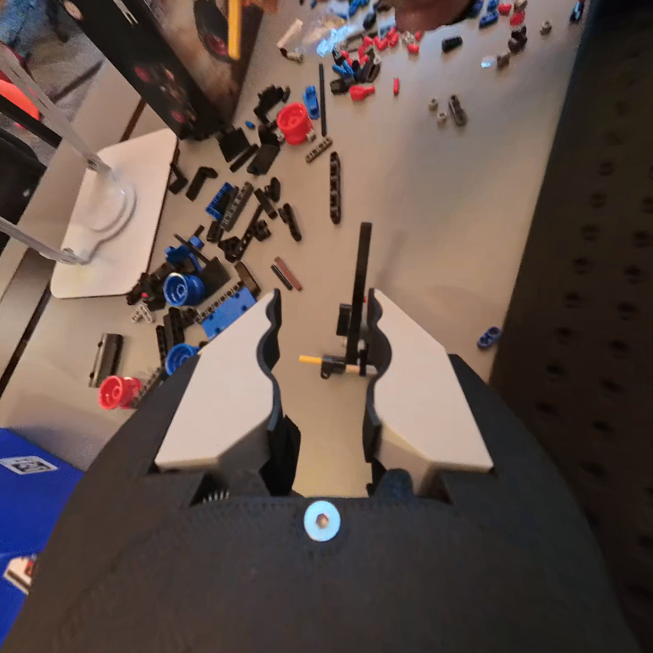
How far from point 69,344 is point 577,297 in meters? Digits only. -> 0.475
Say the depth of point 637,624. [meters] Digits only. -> 0.127
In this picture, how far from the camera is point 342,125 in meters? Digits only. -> 0.274
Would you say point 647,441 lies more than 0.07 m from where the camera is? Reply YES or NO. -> YES.
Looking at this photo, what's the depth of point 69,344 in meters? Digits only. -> 0.333
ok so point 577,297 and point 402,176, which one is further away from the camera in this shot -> point 402,176
